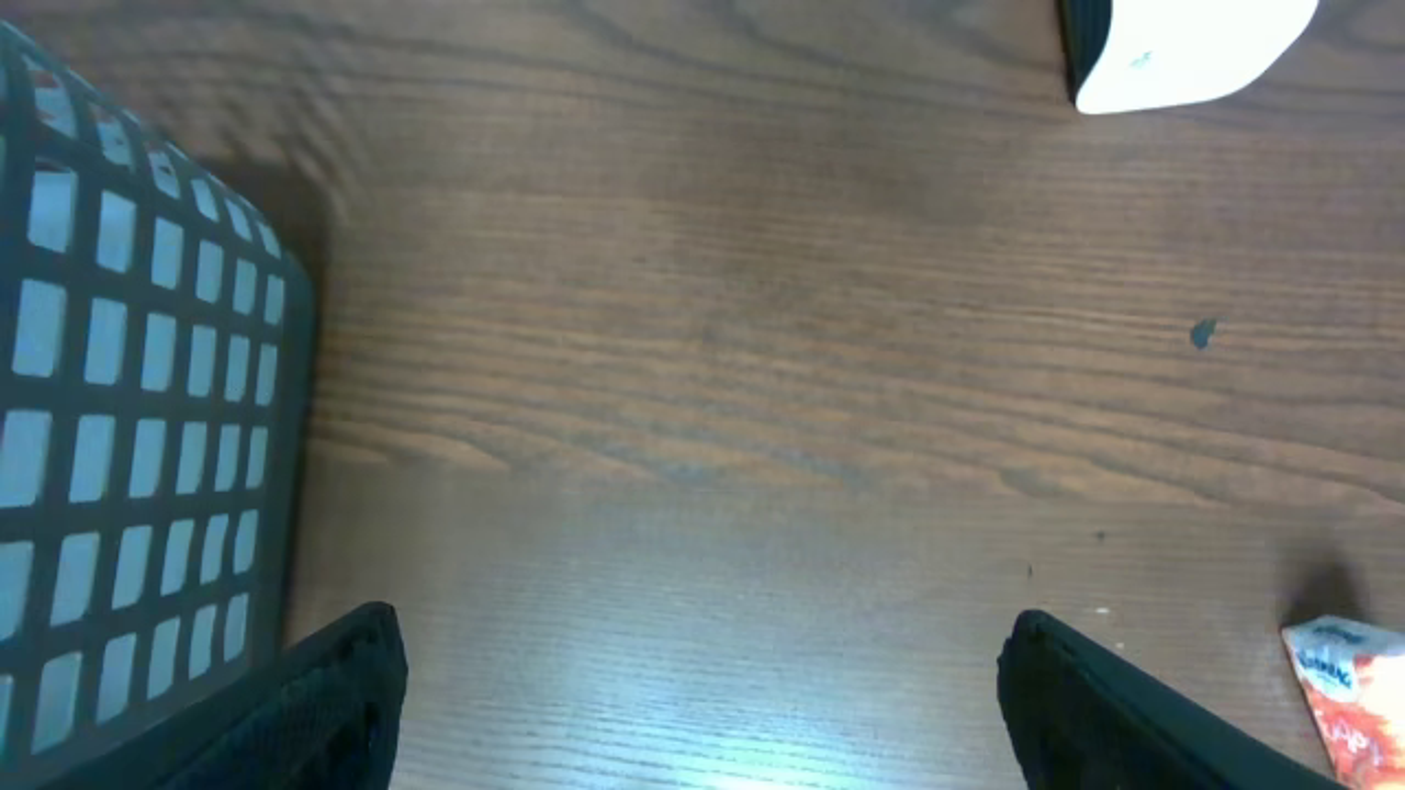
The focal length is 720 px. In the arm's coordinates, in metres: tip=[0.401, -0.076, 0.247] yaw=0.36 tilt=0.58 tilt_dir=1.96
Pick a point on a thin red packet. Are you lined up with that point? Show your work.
Thin red packet: at (1349, 655)
Where the gripper would land: (714, 527)
Error right in the image ~ 0.265 m
Error up in the image ~ -0.048 m
Image right, in the arm's axes = (cos(yaw), sin(yaw)) = (cos(0.36), sin(0.36)) = (0.936, 0.352)
Image up, in the arm's axes = (-sin(yaw), cos(yaw)) = (-0.352, 0.936)
Move = error right * image right + error up * image up = 0.265 * (0.936, 0.352) + (-0.048) * (-0.352, 0.936) = (0.265, 0.048) m
Target = tip + move = (0.401, -0.076) + (0.265, 0.048) = (0.666, -0.028) m
Distance to move = sqrt(0.265**2 + 0.048**2) = 0.269 m
Lined up (within 0.02 m)? 0.269 >= 0.02, so no
